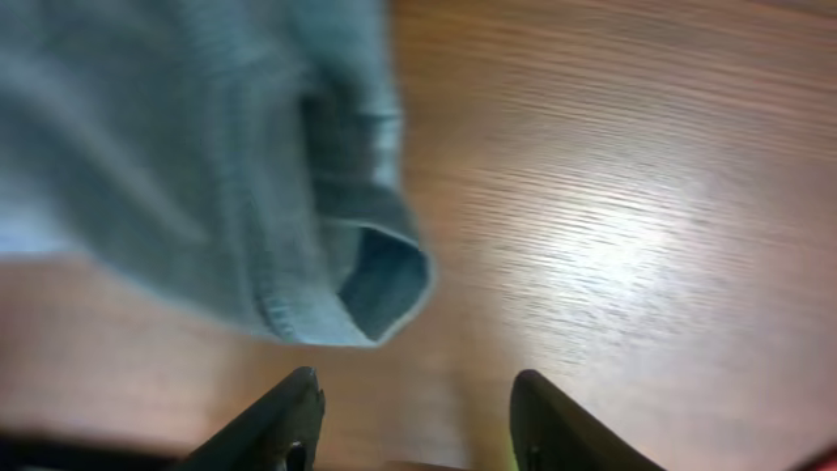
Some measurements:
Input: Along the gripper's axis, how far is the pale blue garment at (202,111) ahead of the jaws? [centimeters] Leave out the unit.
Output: 7.8
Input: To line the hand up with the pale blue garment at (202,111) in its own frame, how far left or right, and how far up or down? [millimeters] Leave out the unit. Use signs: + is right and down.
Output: (-74, -49)
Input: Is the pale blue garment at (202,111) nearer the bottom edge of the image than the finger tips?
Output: no
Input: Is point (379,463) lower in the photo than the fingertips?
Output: yes
